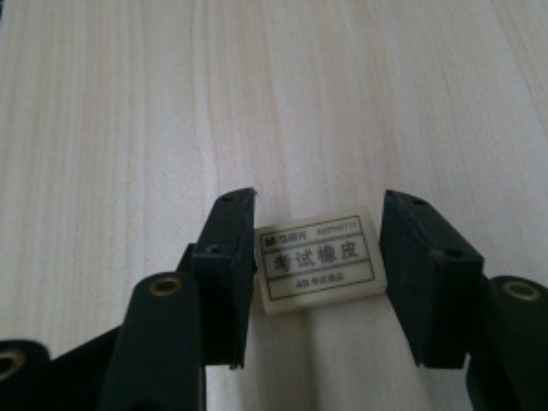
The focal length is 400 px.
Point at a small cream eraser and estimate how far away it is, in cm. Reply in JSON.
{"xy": [318, 256], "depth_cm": 8.8}
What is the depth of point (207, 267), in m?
0.07
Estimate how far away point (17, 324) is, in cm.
11.9
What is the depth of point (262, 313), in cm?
11.3
